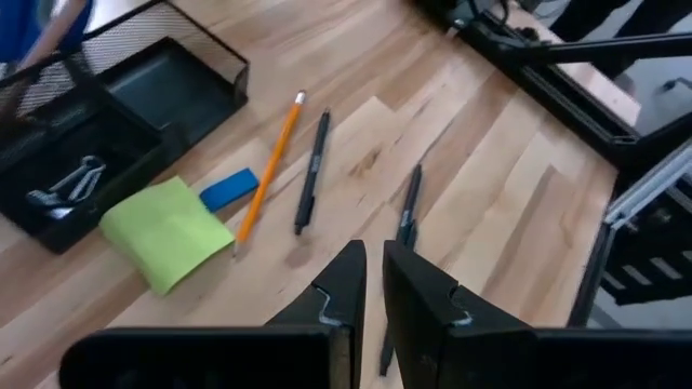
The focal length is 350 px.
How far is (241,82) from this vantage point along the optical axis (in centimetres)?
31.7

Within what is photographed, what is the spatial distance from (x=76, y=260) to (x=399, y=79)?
0.374 metres

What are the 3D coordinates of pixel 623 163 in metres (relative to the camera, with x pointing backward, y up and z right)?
(-0.479, 0.047, 0.380)

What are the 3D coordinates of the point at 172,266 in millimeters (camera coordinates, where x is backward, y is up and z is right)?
(-256, -51, -129)

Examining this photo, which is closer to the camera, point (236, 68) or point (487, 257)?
point (236, 68)

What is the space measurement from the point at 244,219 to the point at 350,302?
251 mm

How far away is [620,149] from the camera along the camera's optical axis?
0.475m

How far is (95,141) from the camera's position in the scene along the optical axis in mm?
282

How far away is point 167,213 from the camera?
0.275 m

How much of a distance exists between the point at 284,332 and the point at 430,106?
431 millimetres

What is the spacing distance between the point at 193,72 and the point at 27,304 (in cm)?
23.5

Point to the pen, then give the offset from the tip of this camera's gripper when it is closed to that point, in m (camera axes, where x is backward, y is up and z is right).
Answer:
(407, 222), offset (-0.235, -0.005, 0.047)

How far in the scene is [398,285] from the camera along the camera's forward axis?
83 mm

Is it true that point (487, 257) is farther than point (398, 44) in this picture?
No

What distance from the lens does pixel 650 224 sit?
507 mm

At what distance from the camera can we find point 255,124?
34.5cm

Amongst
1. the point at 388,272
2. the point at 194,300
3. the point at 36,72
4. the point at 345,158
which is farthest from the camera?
the point at 345,158

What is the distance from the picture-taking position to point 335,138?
367 millimetres
